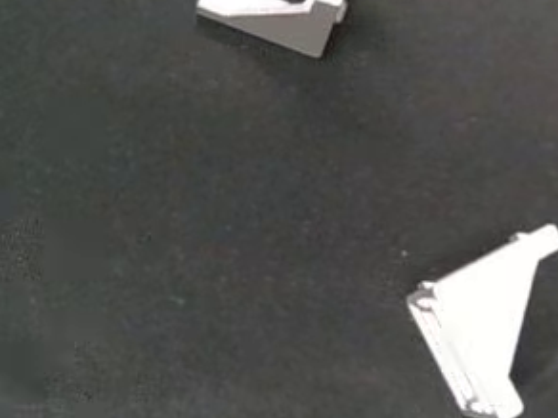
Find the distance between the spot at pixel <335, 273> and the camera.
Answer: 22.4 cm.
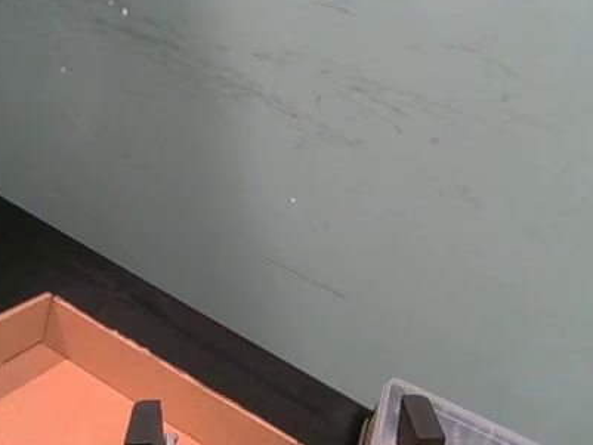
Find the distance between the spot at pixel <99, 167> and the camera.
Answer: 84.8 cm.
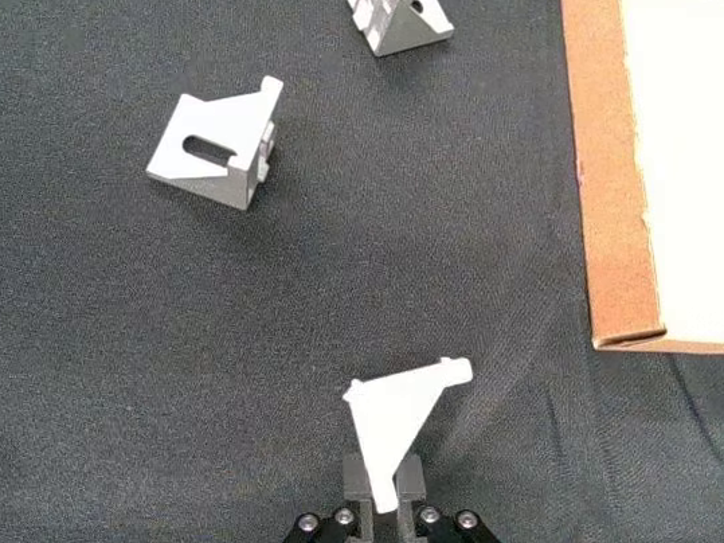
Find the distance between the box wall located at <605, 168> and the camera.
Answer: 22.9 cm.
